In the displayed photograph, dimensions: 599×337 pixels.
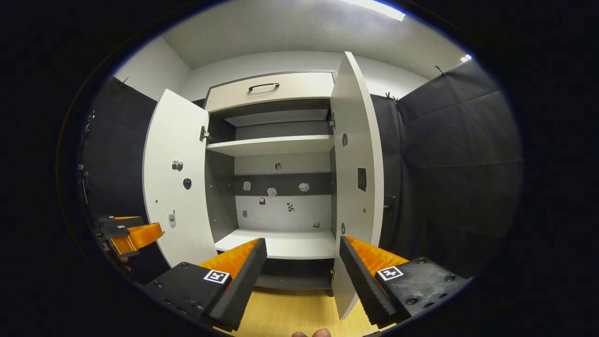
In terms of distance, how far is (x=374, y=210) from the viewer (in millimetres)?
185

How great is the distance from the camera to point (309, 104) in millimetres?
505

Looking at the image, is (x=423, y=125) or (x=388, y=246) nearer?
(x=423, y=125)

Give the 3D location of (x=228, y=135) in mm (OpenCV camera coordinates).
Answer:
(-350, -203, 651)

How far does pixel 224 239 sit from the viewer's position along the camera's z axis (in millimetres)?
545

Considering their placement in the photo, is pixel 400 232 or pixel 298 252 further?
pixel 400 232

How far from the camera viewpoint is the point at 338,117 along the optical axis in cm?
38.1

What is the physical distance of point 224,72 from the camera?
1015 mm

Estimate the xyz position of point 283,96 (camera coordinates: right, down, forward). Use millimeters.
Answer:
(-59, -294, 453)

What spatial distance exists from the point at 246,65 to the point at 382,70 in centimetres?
137.6

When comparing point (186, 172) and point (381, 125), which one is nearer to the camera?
point (186, 172)

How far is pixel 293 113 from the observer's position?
60.0cm

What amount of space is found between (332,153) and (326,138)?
165 millimetres

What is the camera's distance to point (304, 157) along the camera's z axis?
2.467 feet

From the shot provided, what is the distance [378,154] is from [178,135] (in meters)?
0.48

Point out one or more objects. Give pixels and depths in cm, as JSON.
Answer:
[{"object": "shelf", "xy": [273, 145], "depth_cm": 53.7}]

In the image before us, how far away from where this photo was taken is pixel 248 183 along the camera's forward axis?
0.75 meters

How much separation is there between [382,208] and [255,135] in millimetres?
710
